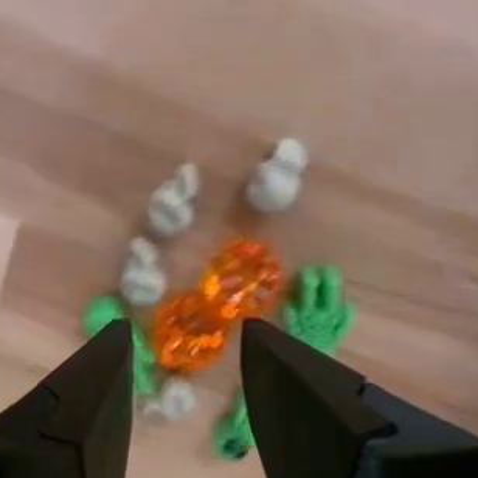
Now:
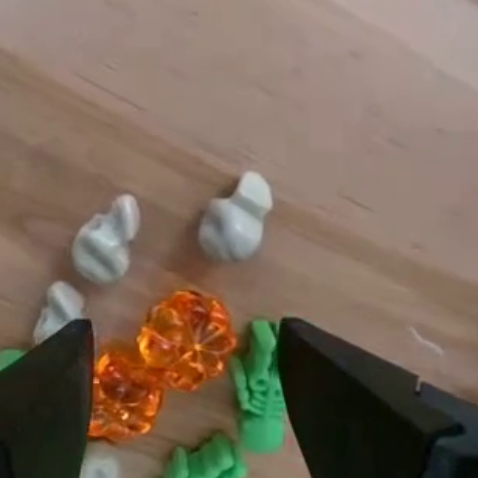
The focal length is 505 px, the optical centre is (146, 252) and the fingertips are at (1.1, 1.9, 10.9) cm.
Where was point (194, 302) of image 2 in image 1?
[247, 252]
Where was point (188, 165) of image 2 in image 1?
[238, 135]
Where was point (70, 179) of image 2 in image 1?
[144, 154]
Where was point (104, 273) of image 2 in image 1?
[173, 228]
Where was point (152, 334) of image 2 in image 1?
[215, 277]
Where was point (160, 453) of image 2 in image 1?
[226, 389]
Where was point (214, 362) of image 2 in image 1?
[269, 303]
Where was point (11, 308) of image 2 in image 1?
[102, 261]
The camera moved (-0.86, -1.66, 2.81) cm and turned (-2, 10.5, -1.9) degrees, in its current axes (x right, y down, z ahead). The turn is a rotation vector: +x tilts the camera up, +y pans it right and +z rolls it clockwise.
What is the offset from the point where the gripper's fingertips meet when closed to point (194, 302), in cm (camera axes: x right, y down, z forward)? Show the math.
Same point in image 1: (247, 252)
Lens distortion: small
With the camera's turn undone = (247, 252) rotated by (2, -10.5, 1.9) degrees = (153, 236)
Parallax in y = 236 - 302 = -66 px
Pixels from centre = 236 - 252 = -16 px
Depth = (focal length × move down - pixels from centre × move ahead) / parallax = (505 × (-1.66) - (-16) × 2.81) / (-66) = (-838.3 - (-44.96)) / (-66) = -793.34 / (-66) = 12.0 cm
Right of the camera = (x - centre x) × depth / focal length = (194 - 146) × 12.0 / 505 = 1.1 cm
Down from the camera = (y - centre y) × depth / focal length = (302 - 252) × 12.0 / 505 = 1.2 cm
Offset = (right, down, depth) - fingertips = (1.1, 1.2, 12.0) - (1.1, 1.9, 10.9) = (0.0, -0.7, 1.1) cm
Between the fingers? maybe
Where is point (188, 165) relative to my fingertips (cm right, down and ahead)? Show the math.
Same point in image 1: (238, 135)
Lens distortion: small
With the camera's turn undone = (238, 135) rotated by (2, -10.5, 1.9) degrees = (149, 120)
Parallax in y = 120 - 165 = -45 px
Pixels from centre = 120 - 252 = -132 px
Depth = (focal length × move down - pixels from centre × move ahead) / parallax = (505 × (-1.66) - (-132) × 2.81) / (-45) = (-838.3 - (-370.92)) / (-45) = -467.38 / (-45) = 10.4 cm
Right of the camera = (x - centre x) × depth / focal length = (188 - 146) × 10.4 / 505 = 0.9 cm
Down from the camera = (y - centre y) × depth / focal length = (165 - 252) × 10.4 / 505 = -1.8 cm
Offset = (right, down, depth) - fingertips = (0.9, -1.8, 10.4) - (1.1, 1.9, 10.9) = (-0.2, -3.7, -0.5) cm
Between the fingers? no
